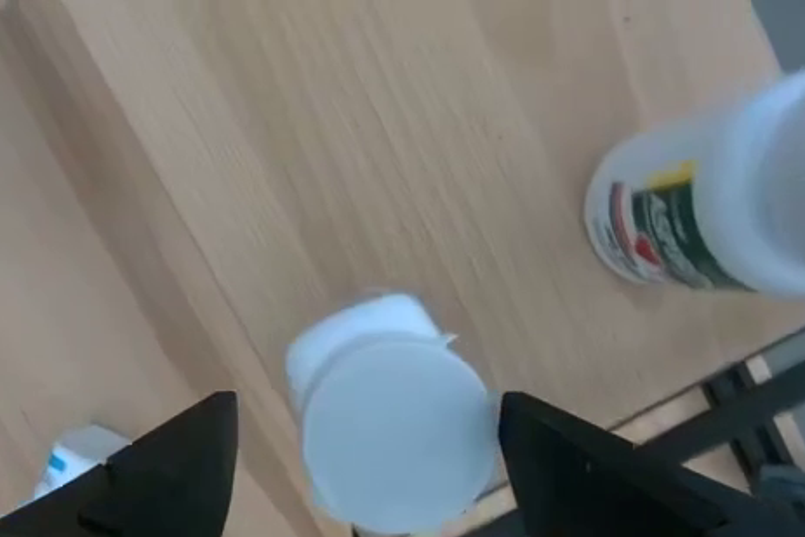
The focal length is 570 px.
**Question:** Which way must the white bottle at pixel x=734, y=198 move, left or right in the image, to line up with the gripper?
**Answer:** left

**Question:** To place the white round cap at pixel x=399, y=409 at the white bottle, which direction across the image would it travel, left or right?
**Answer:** right

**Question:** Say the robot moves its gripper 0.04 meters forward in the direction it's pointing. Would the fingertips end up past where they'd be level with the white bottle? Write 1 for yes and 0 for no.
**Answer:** 1

